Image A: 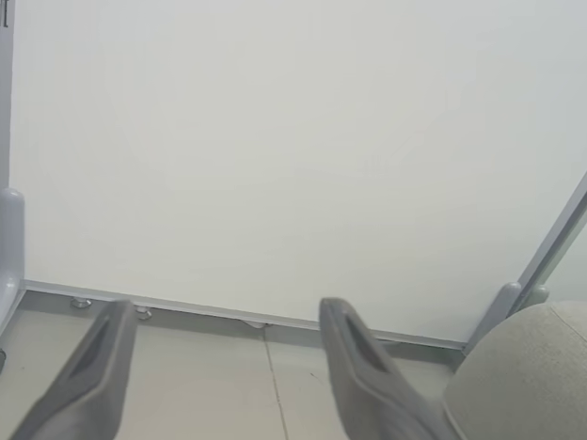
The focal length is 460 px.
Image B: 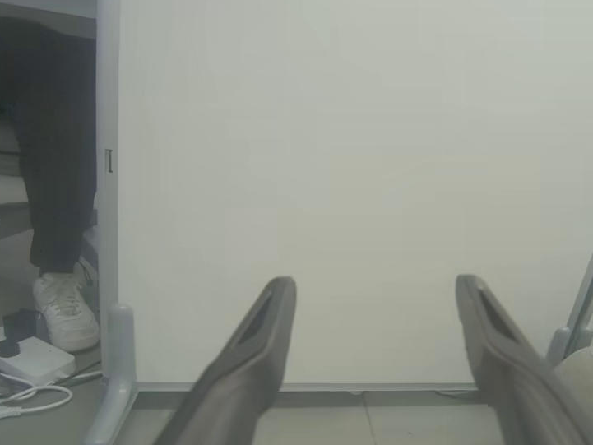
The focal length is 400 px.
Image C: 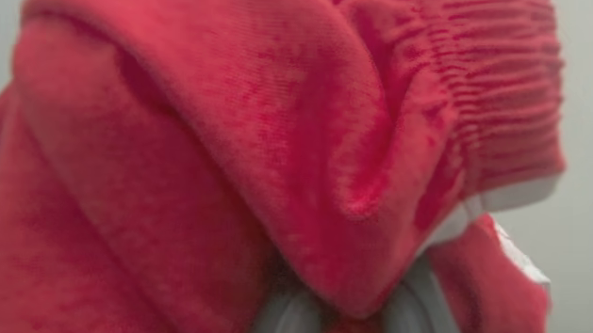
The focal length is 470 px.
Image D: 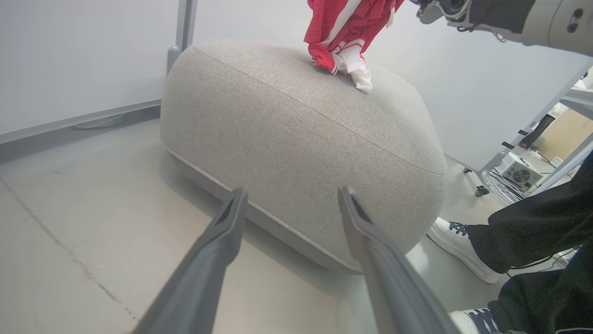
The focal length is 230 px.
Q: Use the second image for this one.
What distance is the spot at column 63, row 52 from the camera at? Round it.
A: 87 centimetres
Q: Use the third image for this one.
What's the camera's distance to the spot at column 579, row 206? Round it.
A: 100 centimetres
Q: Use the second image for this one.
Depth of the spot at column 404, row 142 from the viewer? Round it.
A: 67 centimetres
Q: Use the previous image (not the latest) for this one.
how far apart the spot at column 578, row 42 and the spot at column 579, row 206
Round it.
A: 37 centimetres
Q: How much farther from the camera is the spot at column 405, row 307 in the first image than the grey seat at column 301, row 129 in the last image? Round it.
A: 57 centimetres
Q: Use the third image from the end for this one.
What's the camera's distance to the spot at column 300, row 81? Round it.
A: 63 centimetres
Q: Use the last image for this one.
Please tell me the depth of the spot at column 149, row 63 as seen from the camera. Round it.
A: 59 centimetres
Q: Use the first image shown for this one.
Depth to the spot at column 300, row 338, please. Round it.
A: 91 centimetres
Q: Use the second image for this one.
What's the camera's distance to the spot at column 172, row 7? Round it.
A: 59 centimetres
